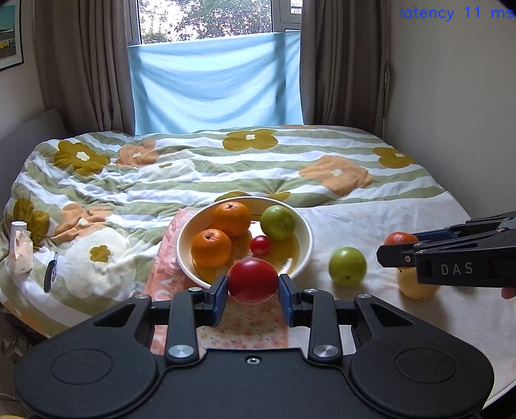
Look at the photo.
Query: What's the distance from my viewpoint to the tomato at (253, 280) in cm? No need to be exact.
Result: 14 cm
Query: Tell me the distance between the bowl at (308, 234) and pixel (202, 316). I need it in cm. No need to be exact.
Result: 27 cm
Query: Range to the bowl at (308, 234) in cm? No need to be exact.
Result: 35 cm
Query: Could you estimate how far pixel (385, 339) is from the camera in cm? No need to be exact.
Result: 6 cm
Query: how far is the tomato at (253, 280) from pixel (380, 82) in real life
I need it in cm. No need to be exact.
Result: 162 cm
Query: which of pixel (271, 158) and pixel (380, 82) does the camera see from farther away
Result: pixel (380, 82)
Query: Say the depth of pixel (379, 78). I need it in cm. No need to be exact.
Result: 126 cm
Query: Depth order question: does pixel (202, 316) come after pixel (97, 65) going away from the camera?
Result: no
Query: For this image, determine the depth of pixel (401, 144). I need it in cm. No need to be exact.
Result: 128 cm
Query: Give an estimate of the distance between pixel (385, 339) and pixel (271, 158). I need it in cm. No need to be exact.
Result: 100 cm
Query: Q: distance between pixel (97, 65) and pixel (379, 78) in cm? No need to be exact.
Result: 174 cm
